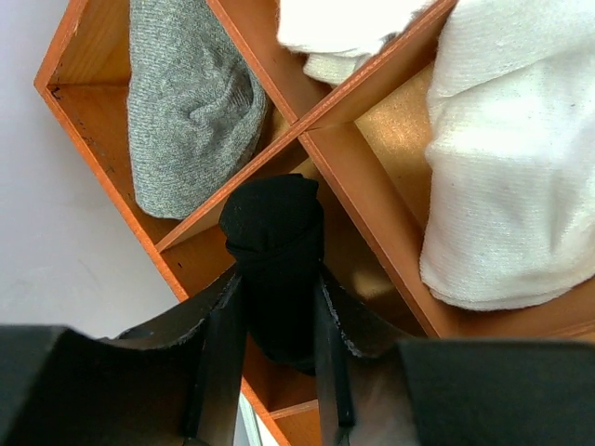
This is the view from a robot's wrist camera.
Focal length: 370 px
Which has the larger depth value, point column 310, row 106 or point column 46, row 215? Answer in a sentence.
It's point column 46, row 215.
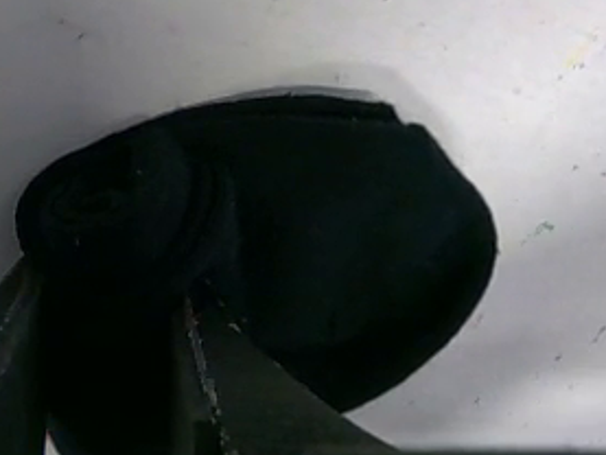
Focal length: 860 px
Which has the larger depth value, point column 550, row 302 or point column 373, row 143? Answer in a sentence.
It's point column 550, row 302.
